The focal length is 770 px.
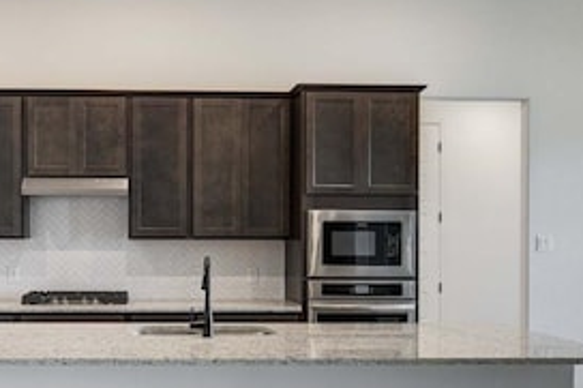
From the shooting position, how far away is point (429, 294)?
7185 millimetres

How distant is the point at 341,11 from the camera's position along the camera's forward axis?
228 inches

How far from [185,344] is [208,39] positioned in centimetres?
304

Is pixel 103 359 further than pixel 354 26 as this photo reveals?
No

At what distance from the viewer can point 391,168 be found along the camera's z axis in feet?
17.3

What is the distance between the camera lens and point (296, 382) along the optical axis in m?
3.23

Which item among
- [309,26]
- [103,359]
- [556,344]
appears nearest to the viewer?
[103,359]

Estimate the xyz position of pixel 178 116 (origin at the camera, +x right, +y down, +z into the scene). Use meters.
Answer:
(-0.77, -0.52, 5.18)

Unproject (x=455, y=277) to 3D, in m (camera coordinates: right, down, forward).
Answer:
(1.43, 0.76, 7.26)

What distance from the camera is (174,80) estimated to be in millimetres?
5515

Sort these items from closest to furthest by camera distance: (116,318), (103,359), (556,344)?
(103,359)
(556,344)
(116,318)

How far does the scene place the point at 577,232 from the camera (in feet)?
20.1

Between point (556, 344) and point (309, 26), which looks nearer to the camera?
point (556, 344)

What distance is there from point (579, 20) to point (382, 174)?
210cm

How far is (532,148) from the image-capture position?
606 centimetres

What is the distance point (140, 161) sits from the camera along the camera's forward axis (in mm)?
5121

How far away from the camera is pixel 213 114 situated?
523 cm

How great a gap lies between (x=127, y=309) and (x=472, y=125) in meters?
3.93

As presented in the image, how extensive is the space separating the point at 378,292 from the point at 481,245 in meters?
2.45

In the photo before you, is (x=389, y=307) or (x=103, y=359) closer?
(x=103, y=359)

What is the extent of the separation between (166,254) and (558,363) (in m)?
3.02

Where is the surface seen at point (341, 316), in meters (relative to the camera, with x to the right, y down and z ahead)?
(0.31, 0.79, 5.09)

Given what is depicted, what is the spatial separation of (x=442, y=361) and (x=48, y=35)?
3.73 meters
